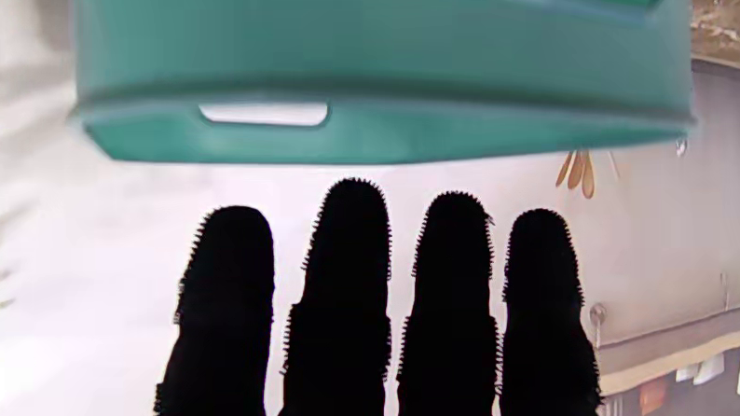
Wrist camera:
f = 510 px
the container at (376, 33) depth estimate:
8.8cm
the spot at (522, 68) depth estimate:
9.9cm
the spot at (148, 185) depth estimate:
44.5cm
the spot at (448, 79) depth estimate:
9.2cm
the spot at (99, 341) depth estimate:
43.3cm
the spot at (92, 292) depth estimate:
43.1cm
